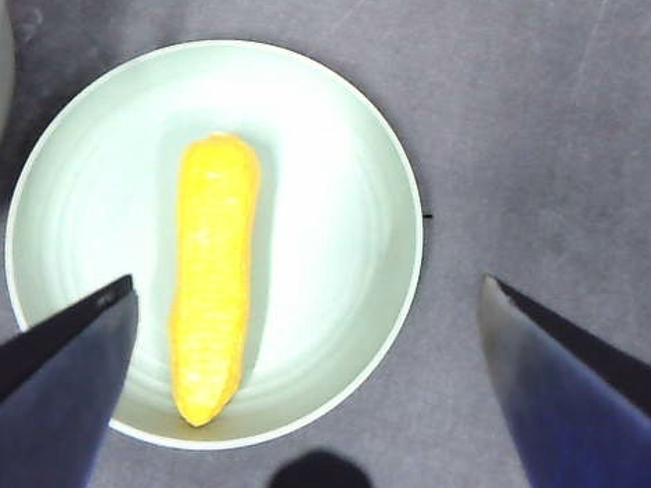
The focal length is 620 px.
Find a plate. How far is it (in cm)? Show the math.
Position in the image: (341, 241)
Opposite edges: (82, 93), (355, 387)
Size in the image = sqrt((355 - 82)**2 + (387 - 93)**2) = 401 px
True size ~ 19.7 cm
Depth = focal length * true size / size in the image = 620 * 19.7 / 401 = 30.5 cm
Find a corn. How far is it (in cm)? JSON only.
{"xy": [212, 275], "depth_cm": 28.4}
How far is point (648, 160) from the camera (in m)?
0.349
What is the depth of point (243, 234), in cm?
29.4
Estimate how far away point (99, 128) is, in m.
0.325
